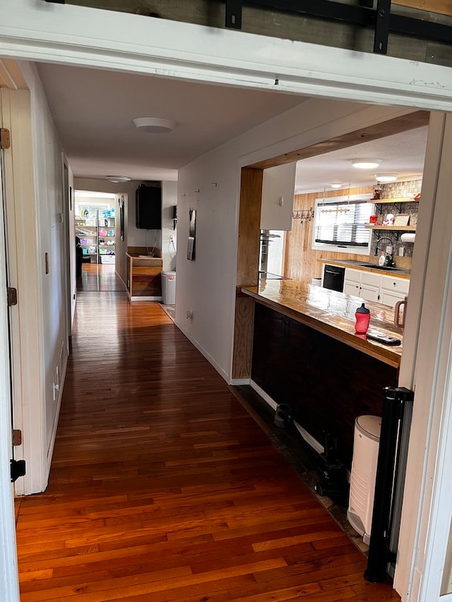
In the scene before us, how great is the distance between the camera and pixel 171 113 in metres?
3.12

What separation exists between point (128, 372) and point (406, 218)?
4.68 meters

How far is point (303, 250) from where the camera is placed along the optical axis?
936 cm

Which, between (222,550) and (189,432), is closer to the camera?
(222,550)

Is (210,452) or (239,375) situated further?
(239,375)

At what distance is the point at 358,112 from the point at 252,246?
1912 mm

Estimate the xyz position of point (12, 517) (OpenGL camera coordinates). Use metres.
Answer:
(-0.61, -0.62, -1.22)

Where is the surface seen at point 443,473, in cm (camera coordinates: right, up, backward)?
(81, -64, -158)

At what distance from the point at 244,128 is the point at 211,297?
1876mm

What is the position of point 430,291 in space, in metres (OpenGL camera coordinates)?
(0.76, 0.04, -1.58)

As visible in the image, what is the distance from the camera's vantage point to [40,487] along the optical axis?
2379 mm

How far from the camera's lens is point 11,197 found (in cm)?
210

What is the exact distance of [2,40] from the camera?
79cm

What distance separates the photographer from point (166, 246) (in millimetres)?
8172

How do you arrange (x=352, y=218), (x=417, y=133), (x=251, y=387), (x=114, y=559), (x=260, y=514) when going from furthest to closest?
1. (x=352, y=218)
2. (x=251, y=387)
3. (x=417, y=133)
4. (x=260, y=514)
5. (x=114, y=559)

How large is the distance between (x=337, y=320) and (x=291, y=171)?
2.07m

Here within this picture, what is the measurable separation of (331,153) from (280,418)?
9.30 ft

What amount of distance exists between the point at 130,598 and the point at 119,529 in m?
0.43

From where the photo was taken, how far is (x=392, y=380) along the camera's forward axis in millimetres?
2268

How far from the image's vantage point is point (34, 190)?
215cm

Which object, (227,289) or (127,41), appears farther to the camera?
(227,289)

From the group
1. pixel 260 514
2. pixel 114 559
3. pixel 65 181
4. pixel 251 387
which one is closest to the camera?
pixel 114 559

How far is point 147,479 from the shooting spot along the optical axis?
2.55m
